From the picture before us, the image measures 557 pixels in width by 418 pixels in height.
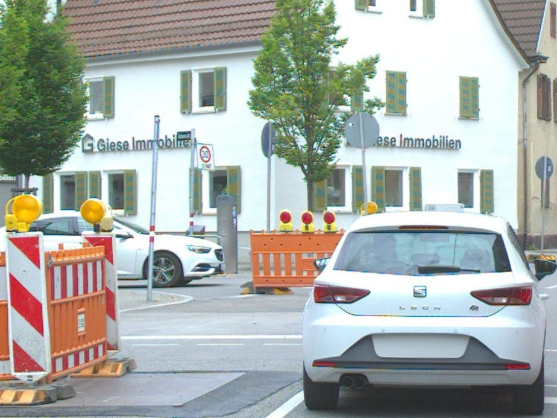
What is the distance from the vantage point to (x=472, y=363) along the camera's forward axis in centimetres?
1366

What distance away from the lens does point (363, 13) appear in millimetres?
52659

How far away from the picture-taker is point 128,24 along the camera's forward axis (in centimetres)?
5681

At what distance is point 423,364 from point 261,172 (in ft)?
124

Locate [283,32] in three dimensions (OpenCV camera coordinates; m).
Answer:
(0.13, -4.35, 51.20)

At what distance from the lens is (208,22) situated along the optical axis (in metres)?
54.2

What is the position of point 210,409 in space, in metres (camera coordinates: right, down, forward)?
(-0.49, 1.43, 14.88)

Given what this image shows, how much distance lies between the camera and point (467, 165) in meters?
55.5

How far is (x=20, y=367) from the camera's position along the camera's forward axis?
51.4 ft

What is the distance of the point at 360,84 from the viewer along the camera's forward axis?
4725cm

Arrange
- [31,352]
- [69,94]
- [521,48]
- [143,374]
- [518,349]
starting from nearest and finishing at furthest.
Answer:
1. [518,349]
2. [31,352]
3. [143,374]
4. [69,94]
5. [521,48]

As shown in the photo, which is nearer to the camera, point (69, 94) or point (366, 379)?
point (366, 379)

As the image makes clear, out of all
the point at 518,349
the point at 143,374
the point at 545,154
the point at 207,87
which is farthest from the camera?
the point at 545,154

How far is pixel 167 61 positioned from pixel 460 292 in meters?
40.9

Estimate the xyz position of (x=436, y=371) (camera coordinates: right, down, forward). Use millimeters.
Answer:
(1053, 1074, 13712)

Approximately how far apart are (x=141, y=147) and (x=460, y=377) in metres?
41.6

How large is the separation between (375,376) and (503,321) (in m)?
0.93

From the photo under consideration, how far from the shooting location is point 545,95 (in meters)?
63.0

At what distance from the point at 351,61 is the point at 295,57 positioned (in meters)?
4.41

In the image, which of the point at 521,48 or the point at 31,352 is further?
the point at 521,48

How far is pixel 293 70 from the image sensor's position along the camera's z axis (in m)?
49.1

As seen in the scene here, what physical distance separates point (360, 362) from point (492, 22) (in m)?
43.1

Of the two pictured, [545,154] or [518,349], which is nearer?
[518,349]
